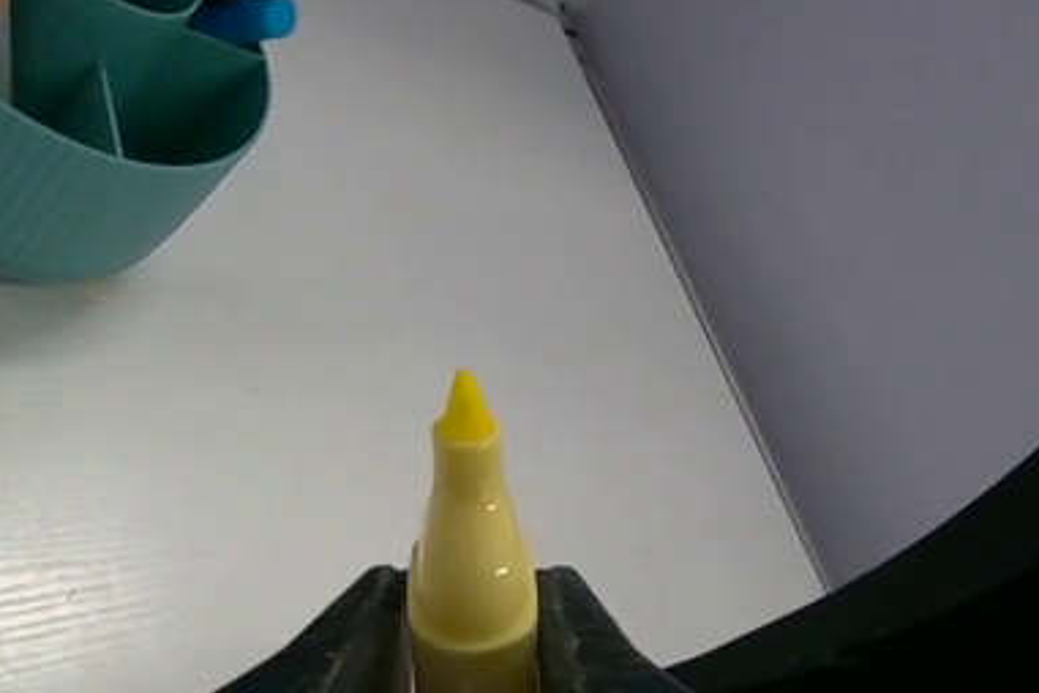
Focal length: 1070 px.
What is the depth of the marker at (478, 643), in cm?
11.4
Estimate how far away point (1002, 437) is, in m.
0.721
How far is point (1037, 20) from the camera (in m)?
0.694
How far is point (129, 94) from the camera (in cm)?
37.9
